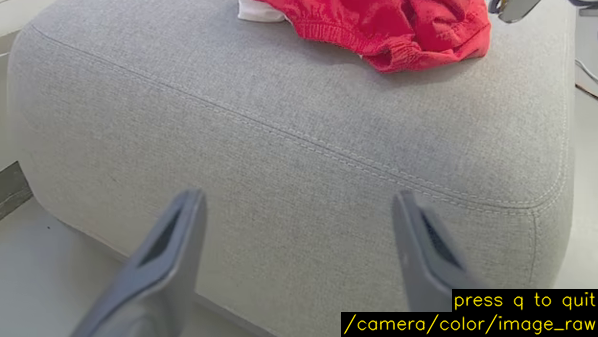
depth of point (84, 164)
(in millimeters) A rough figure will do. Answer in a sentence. Its depth is about 431 millimeters.
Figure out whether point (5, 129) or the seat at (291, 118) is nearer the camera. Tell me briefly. Should be the seat at (291, 118).
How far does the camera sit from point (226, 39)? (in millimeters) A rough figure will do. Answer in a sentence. That's 404 millimeters.
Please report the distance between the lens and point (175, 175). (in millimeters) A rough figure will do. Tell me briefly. Looks like 386 millimeters.
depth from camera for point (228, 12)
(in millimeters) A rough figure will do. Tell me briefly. 430 millimeters or so.
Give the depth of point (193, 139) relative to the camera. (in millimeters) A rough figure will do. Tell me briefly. Around 373 millimeters.
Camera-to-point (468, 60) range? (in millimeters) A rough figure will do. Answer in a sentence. I'd estimate 424 millimeters.
